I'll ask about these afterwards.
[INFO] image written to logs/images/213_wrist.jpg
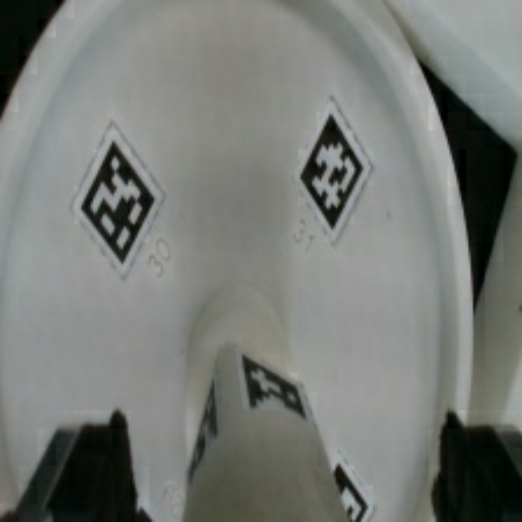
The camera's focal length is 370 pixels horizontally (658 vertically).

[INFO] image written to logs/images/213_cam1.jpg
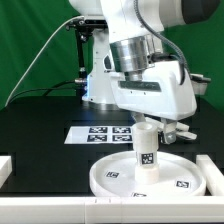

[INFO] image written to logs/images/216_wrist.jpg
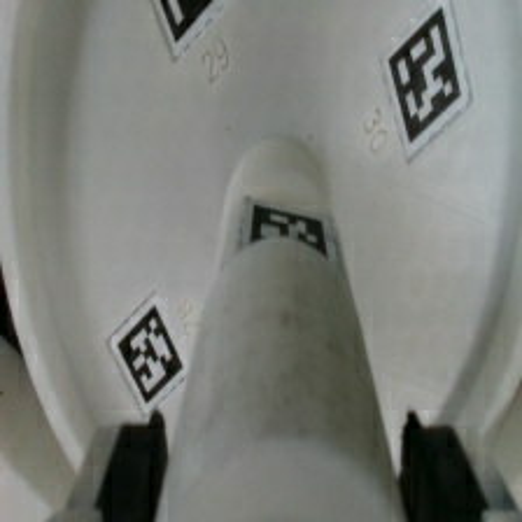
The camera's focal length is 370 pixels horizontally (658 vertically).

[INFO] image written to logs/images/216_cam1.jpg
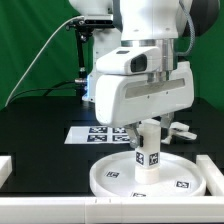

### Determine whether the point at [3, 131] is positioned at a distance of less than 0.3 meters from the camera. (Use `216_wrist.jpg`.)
yes

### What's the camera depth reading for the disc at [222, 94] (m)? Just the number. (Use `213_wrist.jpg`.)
0.150

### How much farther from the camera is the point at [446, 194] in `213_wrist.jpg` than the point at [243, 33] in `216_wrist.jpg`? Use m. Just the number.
0.024

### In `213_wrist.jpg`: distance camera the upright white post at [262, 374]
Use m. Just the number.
0.115

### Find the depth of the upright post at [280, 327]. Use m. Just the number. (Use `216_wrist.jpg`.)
0.064

